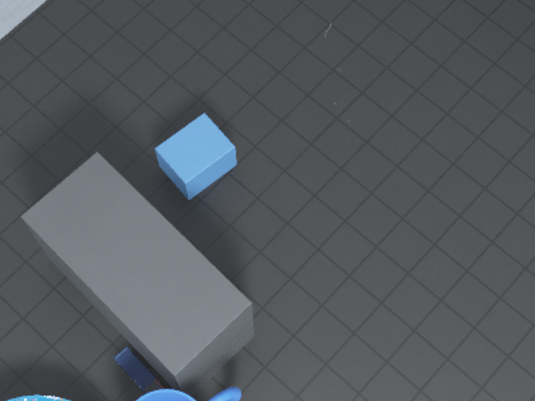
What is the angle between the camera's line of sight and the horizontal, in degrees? 67 degrees
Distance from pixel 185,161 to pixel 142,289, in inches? 7.0 inches
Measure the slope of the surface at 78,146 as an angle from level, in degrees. 0 degrees
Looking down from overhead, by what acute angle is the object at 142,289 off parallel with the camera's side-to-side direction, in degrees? 45 degrees
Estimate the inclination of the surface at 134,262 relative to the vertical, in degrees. 90 degrees
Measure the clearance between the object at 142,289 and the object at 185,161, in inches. 2.1 inches
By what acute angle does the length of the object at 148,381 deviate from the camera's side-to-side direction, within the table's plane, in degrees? 46 degrees
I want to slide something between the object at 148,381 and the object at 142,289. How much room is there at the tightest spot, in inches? 0.2 inches
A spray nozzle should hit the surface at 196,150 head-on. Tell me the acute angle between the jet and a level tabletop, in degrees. 90 degrees
